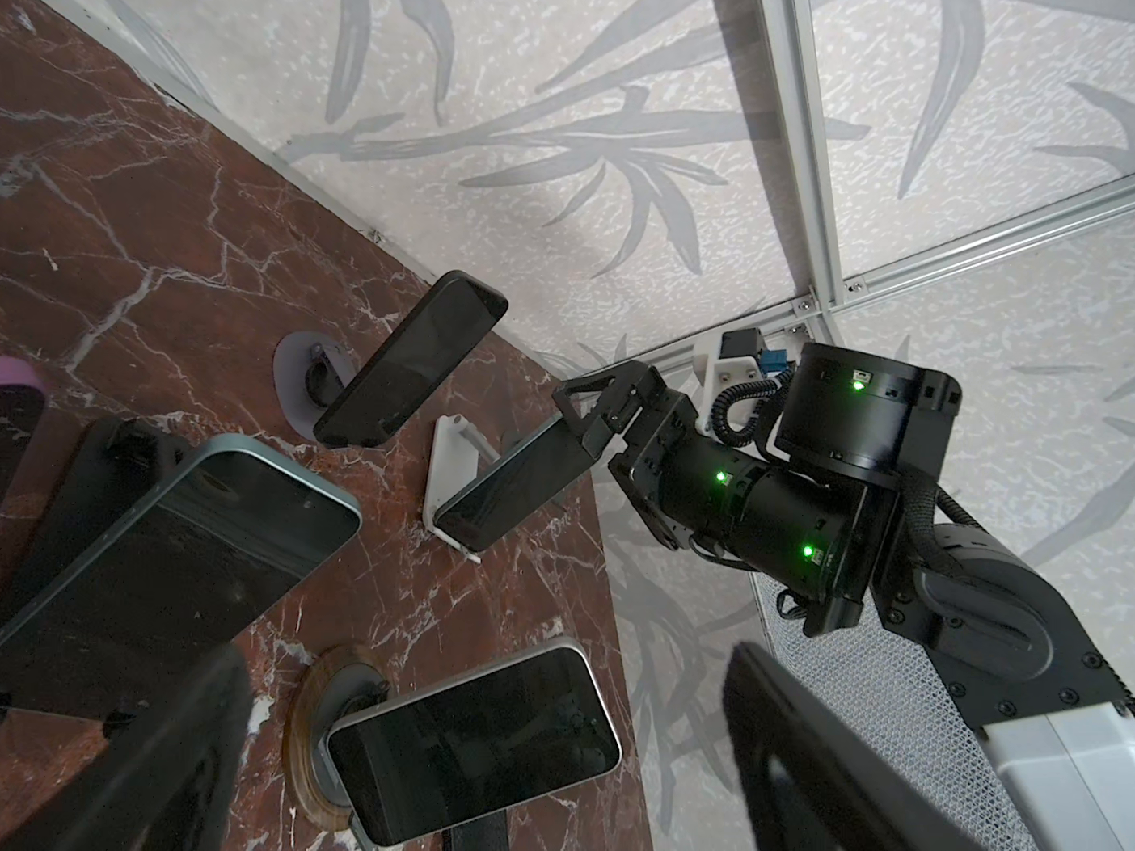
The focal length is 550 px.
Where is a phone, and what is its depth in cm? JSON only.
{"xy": [466, 747], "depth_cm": 28.6}
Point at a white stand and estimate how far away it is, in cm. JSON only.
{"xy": [461, 444], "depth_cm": 54.4}
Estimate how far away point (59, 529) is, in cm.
25.0
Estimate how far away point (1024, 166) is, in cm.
59.8
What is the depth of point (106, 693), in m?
0.225
